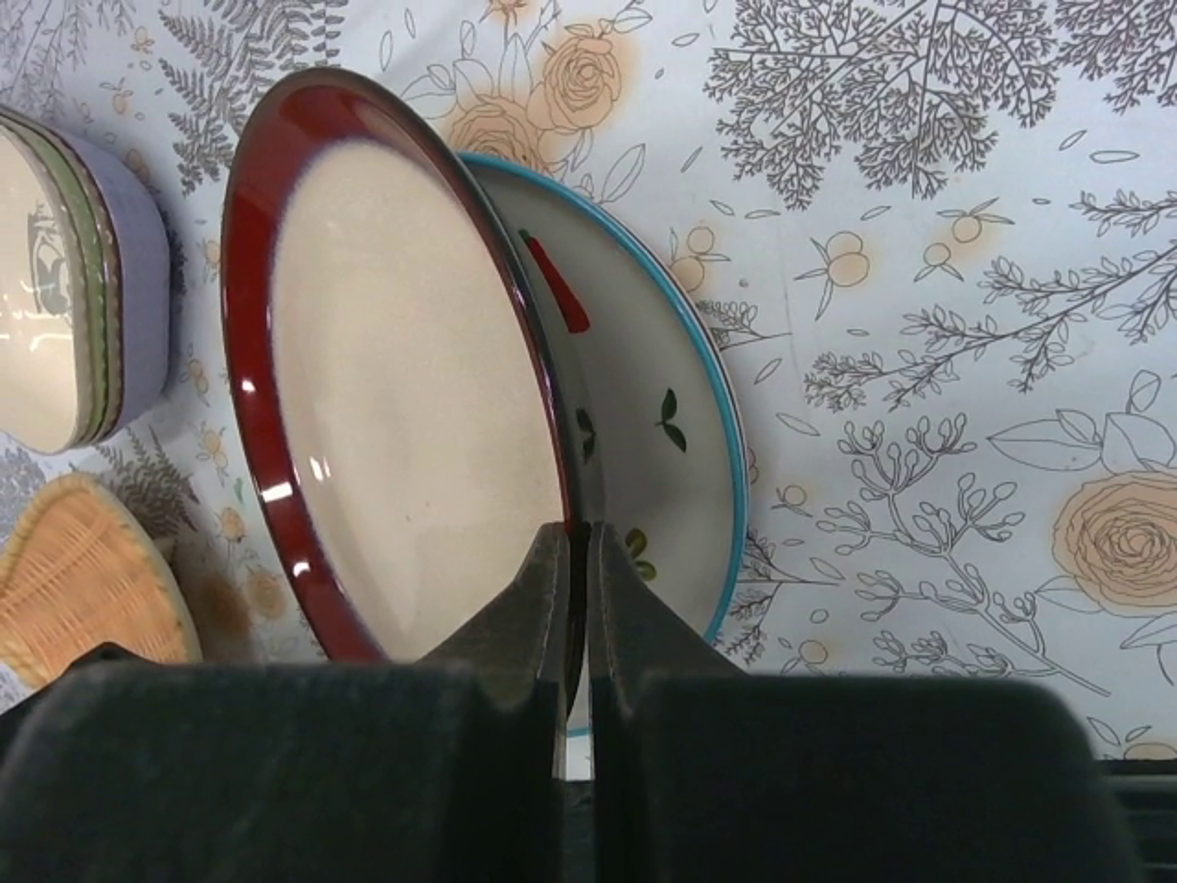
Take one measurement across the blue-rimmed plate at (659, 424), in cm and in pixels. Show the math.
Real size ~ 13.3 cm
Edges: (563, 187), (727, 601)
Apparent size = sqrt((727 - 563)**2 + (601 - 187)**2) = 445 px
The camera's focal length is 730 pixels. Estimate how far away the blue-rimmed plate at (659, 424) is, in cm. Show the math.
Depth = focal length * real size / apparent size = 730 * 13.3 / 445 = 21.8 cm
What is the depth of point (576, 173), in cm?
23.0
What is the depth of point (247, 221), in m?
0.231
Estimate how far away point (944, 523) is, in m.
0.208
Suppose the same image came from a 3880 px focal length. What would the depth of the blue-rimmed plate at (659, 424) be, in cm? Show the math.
Depth = focal length * real size / apparent size = 3880 * 13.3 / 445 = 116.0 cm
